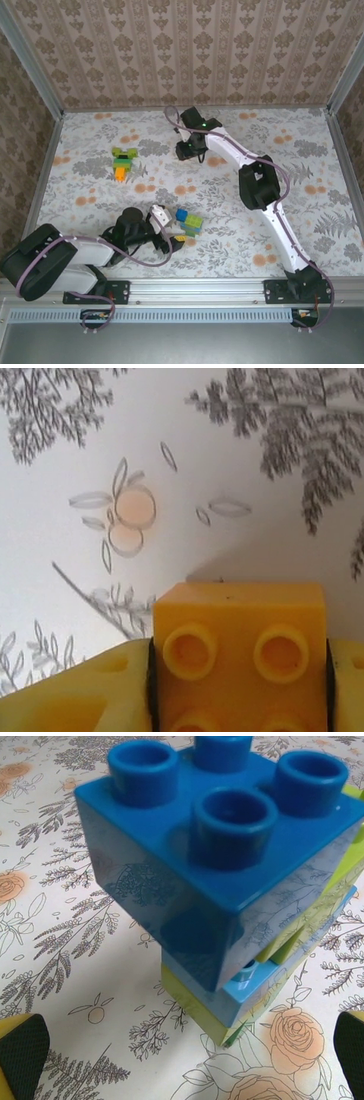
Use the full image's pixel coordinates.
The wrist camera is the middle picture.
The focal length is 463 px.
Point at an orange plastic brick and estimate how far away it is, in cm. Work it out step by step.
Position in the image: (238, 679)
Opposite edges: (157, 678), (326, 678)
Size in the image = 326 - 157 = 169 px
Real size ~ 3.1 cm
Depth = focal length * real size / size in the image = 463 * 3.1 / 169 = 8.5 cm
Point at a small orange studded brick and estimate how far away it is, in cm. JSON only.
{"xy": [238, 614], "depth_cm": 8.3}
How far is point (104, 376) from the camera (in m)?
0.108
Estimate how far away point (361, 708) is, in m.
0.068
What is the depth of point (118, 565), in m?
0.108
